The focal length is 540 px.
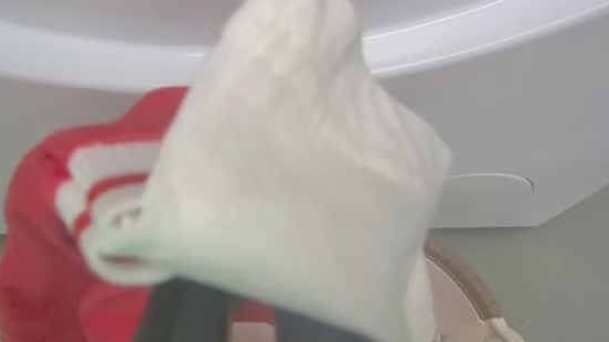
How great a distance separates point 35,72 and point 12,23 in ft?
0.075

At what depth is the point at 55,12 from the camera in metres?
0.219

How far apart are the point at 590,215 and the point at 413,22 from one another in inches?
15.08

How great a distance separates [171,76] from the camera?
244 millimetres

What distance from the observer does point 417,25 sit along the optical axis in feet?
0.809

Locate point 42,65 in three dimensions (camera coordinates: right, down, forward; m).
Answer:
(-0.116, -0.046, 0.228)

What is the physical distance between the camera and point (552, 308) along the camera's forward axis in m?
0.489

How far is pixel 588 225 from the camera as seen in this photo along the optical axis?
534 millimetres

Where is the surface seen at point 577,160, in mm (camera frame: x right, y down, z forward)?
(170, -7, 353)

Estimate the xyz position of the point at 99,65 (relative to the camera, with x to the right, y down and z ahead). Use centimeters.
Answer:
(-9.3, -4.8, 23.7)

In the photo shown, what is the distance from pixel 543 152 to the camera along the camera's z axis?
13.34 inches

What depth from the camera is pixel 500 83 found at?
26.4 cm

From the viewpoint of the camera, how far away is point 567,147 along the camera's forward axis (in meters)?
0.336

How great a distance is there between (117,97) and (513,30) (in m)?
0.180

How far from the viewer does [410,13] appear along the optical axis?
242 mm
